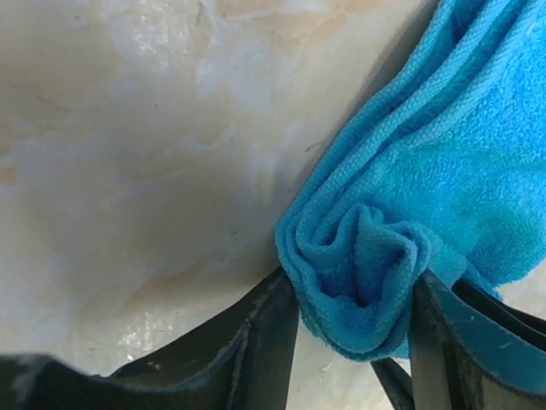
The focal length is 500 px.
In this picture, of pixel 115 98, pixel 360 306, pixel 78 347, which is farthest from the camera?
pixel 360 306

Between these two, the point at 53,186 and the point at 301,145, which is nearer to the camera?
the point at 53,186

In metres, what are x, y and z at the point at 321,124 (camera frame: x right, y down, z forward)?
(0.013, -0.021, 0.130)

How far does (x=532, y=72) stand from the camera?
146 millimetres

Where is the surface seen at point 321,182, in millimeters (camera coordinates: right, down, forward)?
(14, -6, 137)

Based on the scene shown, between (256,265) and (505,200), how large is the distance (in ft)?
0.32

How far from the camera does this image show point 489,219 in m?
0.17

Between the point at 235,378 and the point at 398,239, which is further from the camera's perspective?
the point at 398,239

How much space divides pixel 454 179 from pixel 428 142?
24mm

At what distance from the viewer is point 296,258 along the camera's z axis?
0.447 ft

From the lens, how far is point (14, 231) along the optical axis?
0.326 ft

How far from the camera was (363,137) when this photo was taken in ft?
0.44

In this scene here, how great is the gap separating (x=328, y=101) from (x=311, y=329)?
6.7 centimetres

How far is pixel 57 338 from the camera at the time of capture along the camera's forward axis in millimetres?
117

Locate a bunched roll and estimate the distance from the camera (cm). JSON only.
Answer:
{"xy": [357, 279], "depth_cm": 14.0}

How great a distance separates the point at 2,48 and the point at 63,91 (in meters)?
0.01

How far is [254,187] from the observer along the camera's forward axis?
12.7 cm

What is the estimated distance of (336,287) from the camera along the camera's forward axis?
0.460 ft
